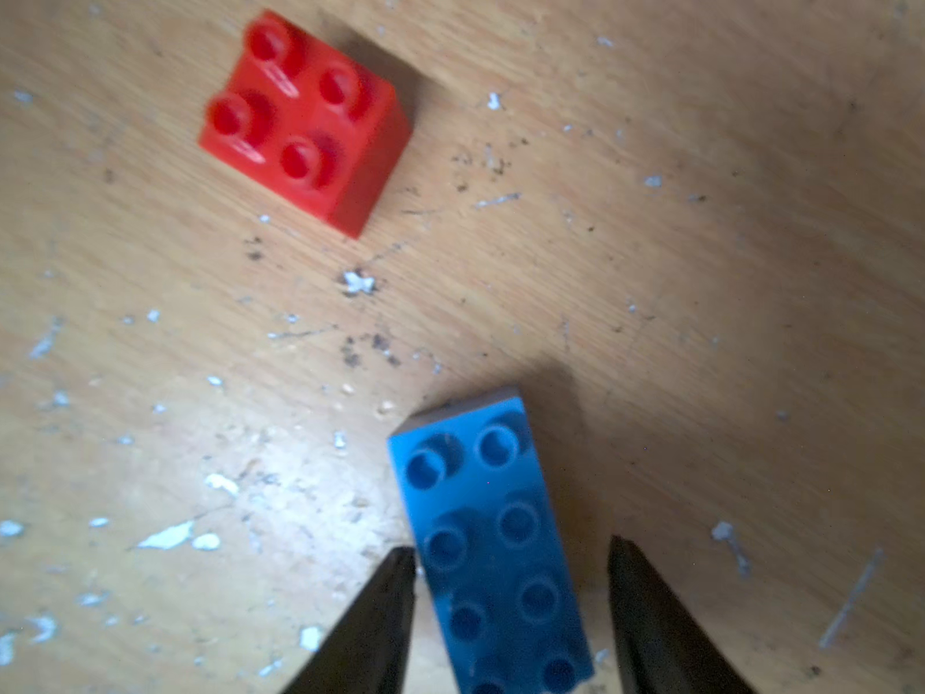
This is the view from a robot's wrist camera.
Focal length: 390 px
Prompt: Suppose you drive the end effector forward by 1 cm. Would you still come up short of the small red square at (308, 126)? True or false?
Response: True.

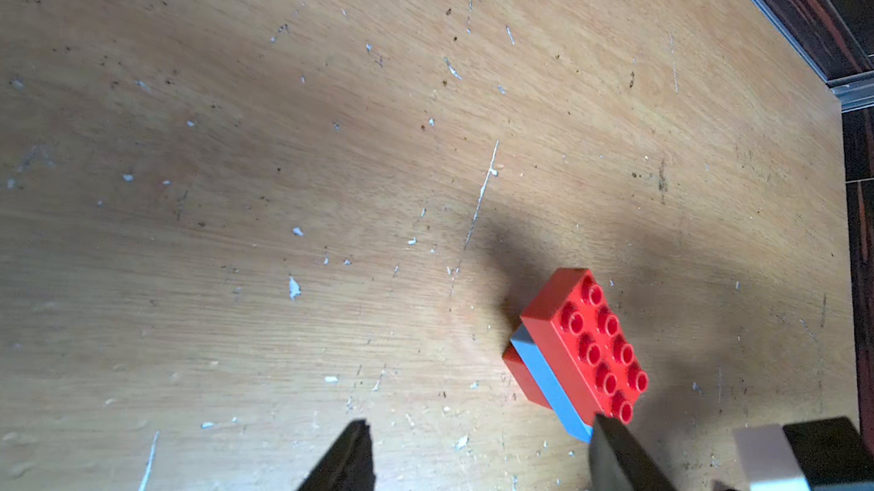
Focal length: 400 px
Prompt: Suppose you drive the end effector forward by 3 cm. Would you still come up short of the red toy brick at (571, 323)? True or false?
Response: True.

